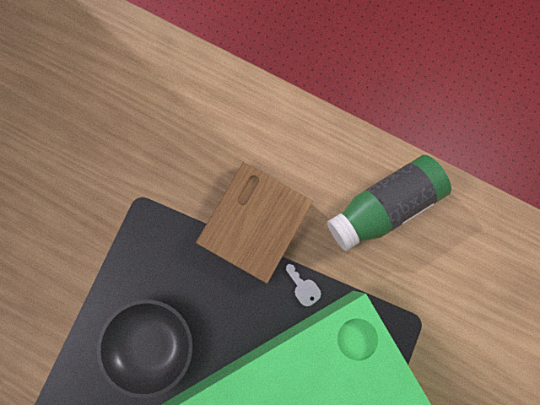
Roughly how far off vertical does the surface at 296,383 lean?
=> 90 deg
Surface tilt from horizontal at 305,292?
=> 0 deg
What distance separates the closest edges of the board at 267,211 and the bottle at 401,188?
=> 2.0 centimetres
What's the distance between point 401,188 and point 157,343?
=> 24.7 centimetres
